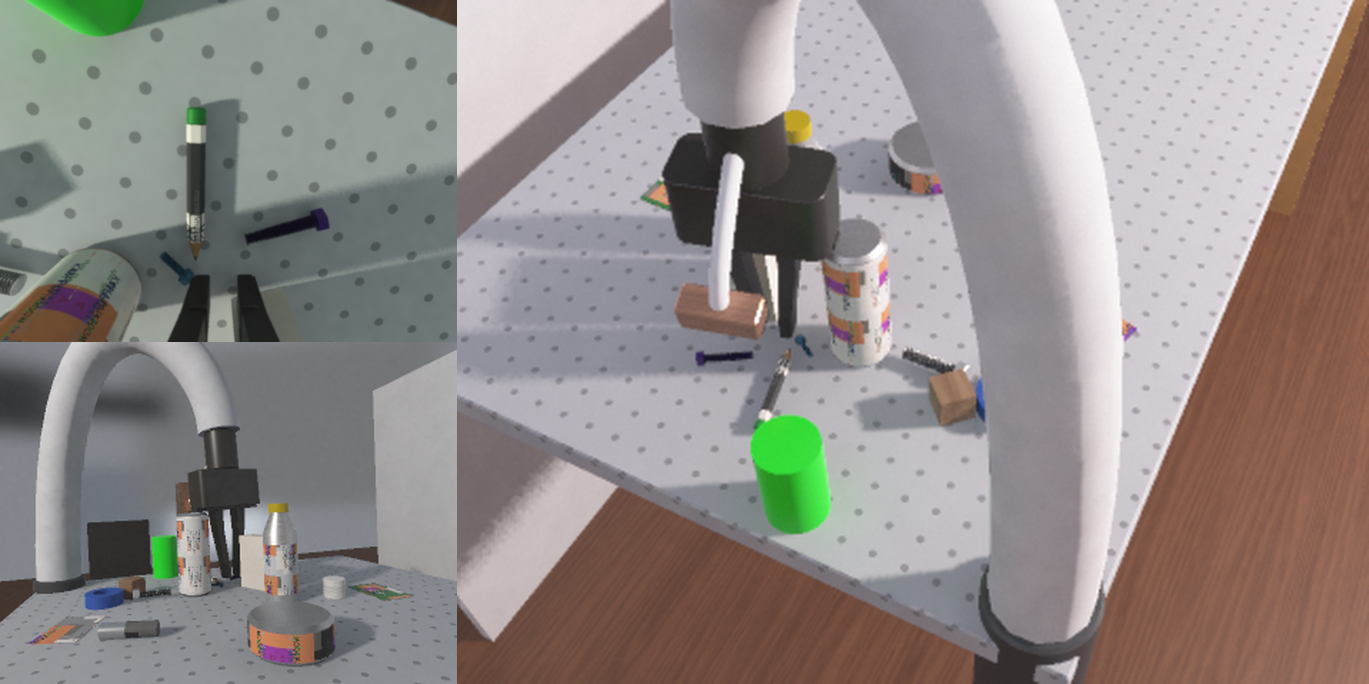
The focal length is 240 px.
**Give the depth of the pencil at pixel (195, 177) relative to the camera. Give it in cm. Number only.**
12.7

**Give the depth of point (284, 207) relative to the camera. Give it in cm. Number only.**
14.4

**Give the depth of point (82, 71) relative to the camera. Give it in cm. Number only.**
12.2

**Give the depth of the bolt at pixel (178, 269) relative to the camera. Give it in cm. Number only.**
14.3

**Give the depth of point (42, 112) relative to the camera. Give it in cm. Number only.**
12.5

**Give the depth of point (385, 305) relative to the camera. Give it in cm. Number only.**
16.5

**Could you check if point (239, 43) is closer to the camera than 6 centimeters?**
no

